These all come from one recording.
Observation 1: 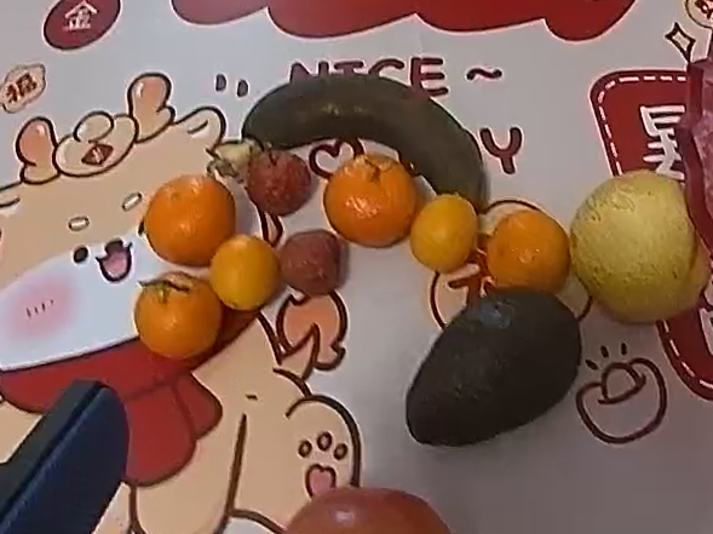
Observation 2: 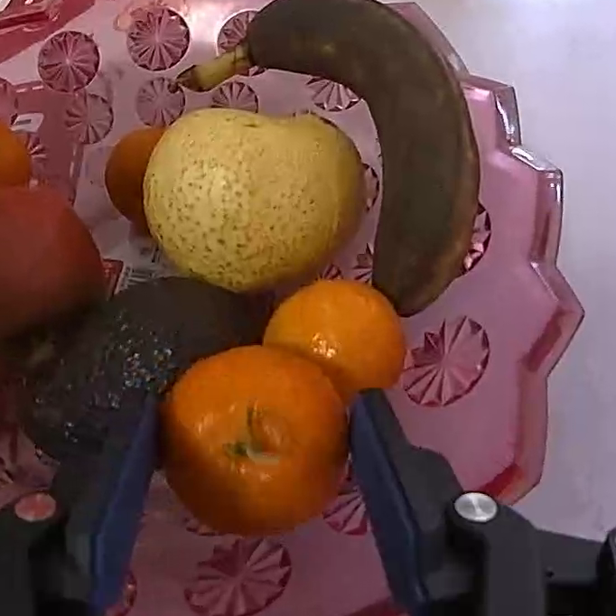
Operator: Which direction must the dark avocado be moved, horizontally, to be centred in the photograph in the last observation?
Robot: Right
